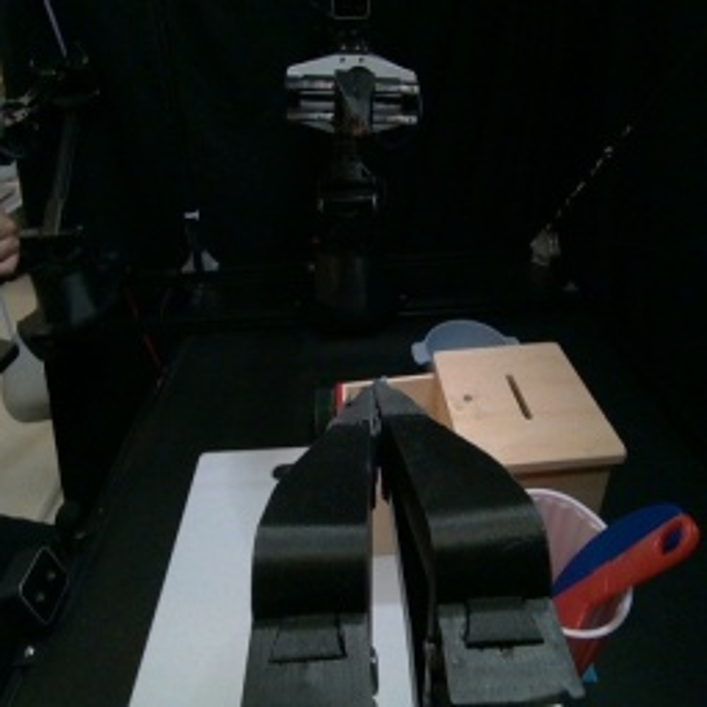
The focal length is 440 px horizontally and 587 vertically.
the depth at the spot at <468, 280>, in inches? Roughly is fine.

36 inches.

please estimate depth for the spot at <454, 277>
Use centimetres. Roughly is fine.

92 centimetres.

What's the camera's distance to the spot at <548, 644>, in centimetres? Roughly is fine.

7 centimetres.

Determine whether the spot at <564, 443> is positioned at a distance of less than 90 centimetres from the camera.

Yes.

